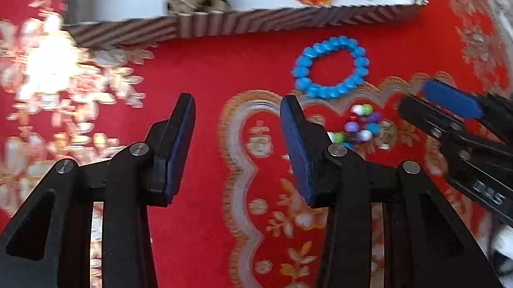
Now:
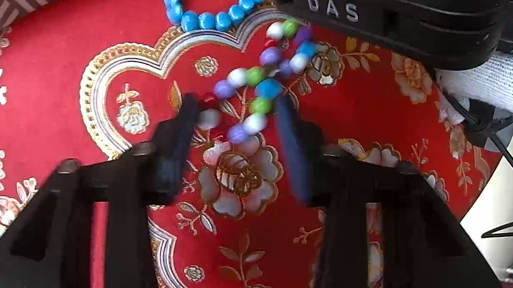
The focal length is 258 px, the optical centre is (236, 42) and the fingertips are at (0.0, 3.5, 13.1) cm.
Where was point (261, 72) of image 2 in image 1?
[344, 136]
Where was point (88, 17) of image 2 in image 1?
[232, 60]
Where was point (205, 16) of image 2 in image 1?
[322, 86]
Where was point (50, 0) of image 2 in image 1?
[204, 35]
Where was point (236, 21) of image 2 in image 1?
[341, 94]
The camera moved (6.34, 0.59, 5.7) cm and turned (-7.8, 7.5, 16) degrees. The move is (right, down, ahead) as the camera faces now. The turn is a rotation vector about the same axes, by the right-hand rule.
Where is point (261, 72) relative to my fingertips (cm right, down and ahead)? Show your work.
Match in image 1: (344, 136)
Lens distortion: too large to triangulate
Depth ≈ 13.5 cm
Right of the camera = (x - centre x) * depth / focal length = (261 - 236) * 13.5 / 258 = 1.3 cm
Down from the camera = (y - centre y) * depth / focal length = (72 - 42) * 13.5 / 258 = 1.6 cm
Offset = (right, down, depth) - fingertips = (1.3, 1.6, 13.5) - (0.0, 3.5, 13.1) = (1.3, -1.9, 0.4) cm
Between the fingers? maybe
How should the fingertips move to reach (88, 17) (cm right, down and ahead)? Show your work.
Match in image 1: (232, 60)
Lens distortion: too large to triangulate
Depth ≈ 13.5 cm
Right of the camera ≈ -8.8 cm
Down from the camera ≈ -1.5 cm
Offset = (right, down, depth) - fingertips = (-8.8, -1.5, 13.5) - (0.0, 3.5, 13.1) = (-8.8, -5.0, 0.4) cm
Between the fingers? no
